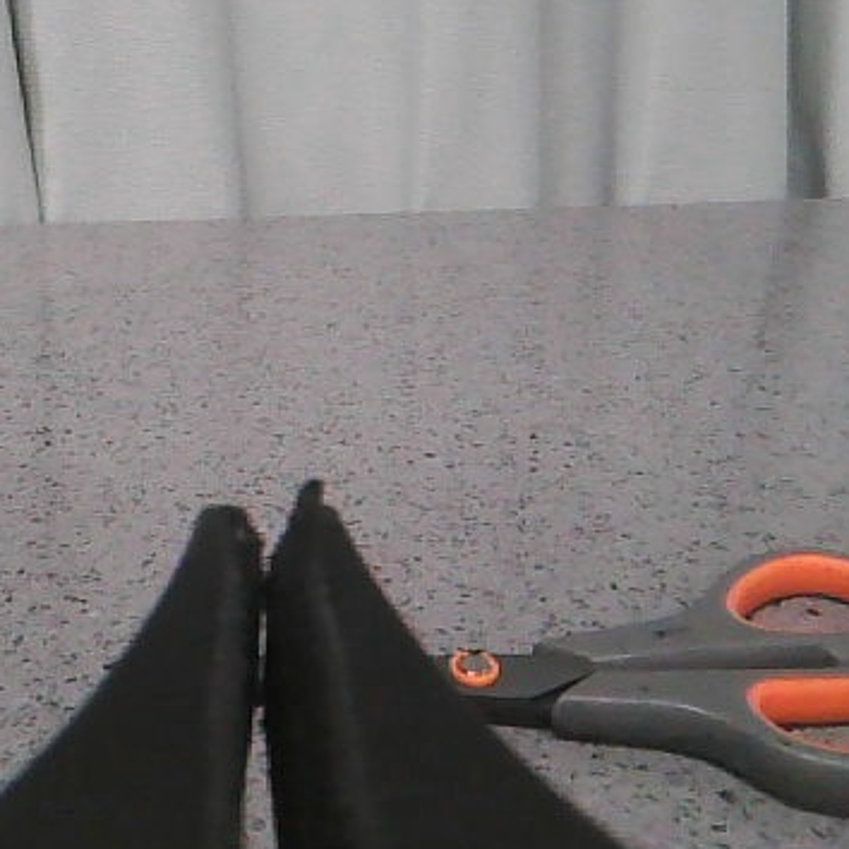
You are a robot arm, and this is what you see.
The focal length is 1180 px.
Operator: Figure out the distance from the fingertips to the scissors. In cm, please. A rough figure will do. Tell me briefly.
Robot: I estimate 17 cm.
